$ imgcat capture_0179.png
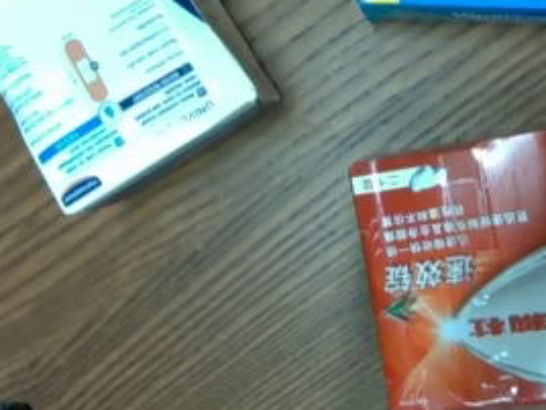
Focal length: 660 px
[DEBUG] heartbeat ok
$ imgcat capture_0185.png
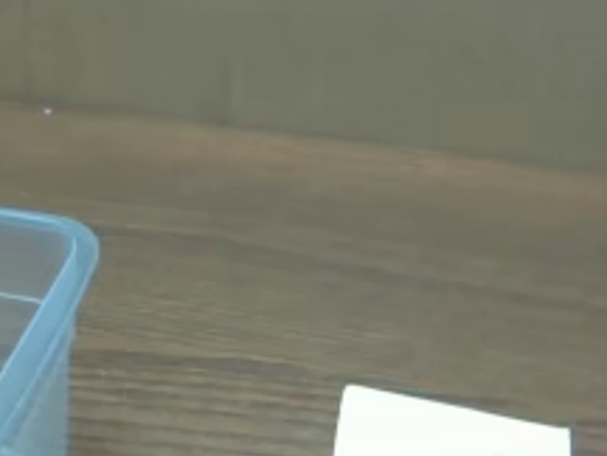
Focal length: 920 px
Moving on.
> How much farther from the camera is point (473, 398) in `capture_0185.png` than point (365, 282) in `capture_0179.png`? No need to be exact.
165 mm.
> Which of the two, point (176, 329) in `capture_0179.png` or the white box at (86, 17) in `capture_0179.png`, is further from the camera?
Point (176, 329) in `capture_0179.png`.
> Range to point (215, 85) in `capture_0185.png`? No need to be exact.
633 mm.
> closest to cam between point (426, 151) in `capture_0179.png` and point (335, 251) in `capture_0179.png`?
Point (426, 151) in `capture_0179.png`.
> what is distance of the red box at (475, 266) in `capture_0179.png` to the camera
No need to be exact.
207 mm.
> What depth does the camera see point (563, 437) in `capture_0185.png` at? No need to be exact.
336 mm.
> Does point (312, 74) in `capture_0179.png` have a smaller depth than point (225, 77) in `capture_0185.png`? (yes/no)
Yes.
